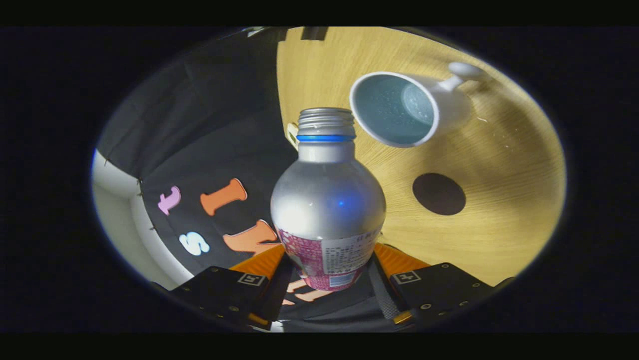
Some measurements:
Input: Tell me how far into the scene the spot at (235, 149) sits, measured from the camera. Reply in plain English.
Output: Approximately 23.3 in.
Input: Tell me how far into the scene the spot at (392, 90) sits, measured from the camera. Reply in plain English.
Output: Approximately 4.1 in.
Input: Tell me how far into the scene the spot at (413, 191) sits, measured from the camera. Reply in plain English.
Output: Approximately 8.3 in.
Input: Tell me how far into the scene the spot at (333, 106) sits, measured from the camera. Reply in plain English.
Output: Approximately 9.8 in.
